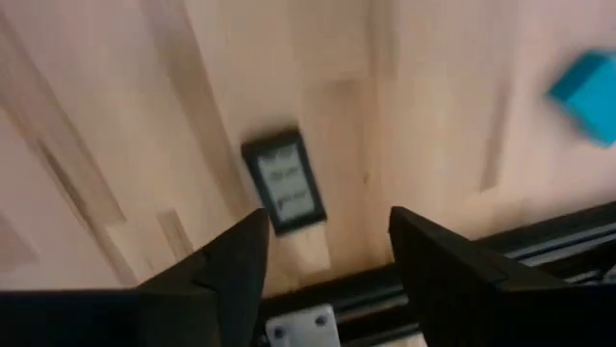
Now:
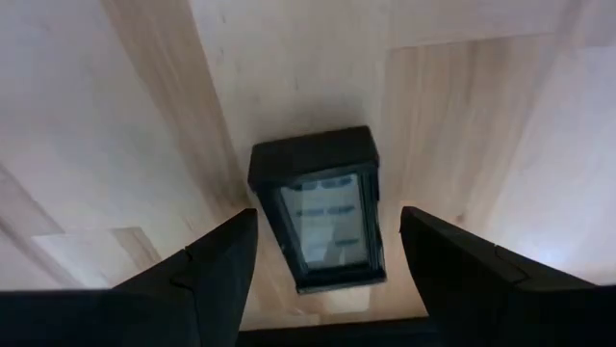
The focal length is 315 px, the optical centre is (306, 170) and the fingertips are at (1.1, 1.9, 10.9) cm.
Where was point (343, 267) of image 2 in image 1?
[300, 213]
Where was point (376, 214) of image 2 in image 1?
[311, 172]
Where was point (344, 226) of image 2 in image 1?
[295, 180]
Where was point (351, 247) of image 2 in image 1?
[303, 197]
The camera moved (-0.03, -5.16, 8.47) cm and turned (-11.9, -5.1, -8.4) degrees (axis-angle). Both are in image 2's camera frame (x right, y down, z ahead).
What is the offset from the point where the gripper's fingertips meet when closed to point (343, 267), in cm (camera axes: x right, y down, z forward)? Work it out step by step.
In image 1: (300, 213)
Lens distortion: small
With the camera's turn undone = (300, 213) rotated by (11.9, 5.1, 8.4) degrees = (327, 148)
Shift in y = 148 - 267 = -119 px
Pixels from centre = 148 - 170 = -22 px
Depth = (focal length · move down - pixels from centre · move ahead) / shift = (315 · (-5.16) - (-22) · 8.47) / (-119) = (-1625.4 - (-186.34)) / (-119) = -1439.06 / (-119) = 12.1 cm
Right of the camera = (x - centre x) · depth / focal length = (343 - 306) · 12.1 / 315 = 1.4 cm
Down from the camera = (y - centre y) · depth / focal length = (267 - 170) · 12.1 / 315 = 3.7 cm
Offset = (right, down, depth) - fingertips = (1.4, 3.7, 12.1) - (1.1, 1.9, 10.9) = (0.3, 1.8, 1.2) cm
If I closed now, would that point be between the fingertips? no
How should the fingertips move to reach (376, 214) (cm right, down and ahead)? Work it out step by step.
In image 1: (311, 172)
Lens distortion: small
With the camera's turn undone = (311, 172) rotated by (11.9, 5.1, 8.4) degrees = (344, 109)
Shift in y = 109 - 214 = -105 px
Pixels from centre = 109 - 170 = -61 px
Depth = (focal length · move down - pixels from centre · move ahead) / shift = (315 · (-5.16) - (-61) · 8.47) / (-105) = (-1625.4 - (-516.67)) / (-105) = -1108.73 / (-105) = 10.6 cm
Right of the camera = (x - centre x) · depth / focal length = (376 - 306) · 10.6 / 315 = 2.4 cm
Down from the camera = (y - centre y) · depth / focal length = (214 - 170) · 10.6 / 315 = 1.5 cm
Offset = (right, down, depth) - fingertips = (2.4, 1.5, 10.6) - (1.1, 1.9, 10.9) = (1.3, -0.4, -0.3) cm
If I closed now, would that point be between the fingertips? yes
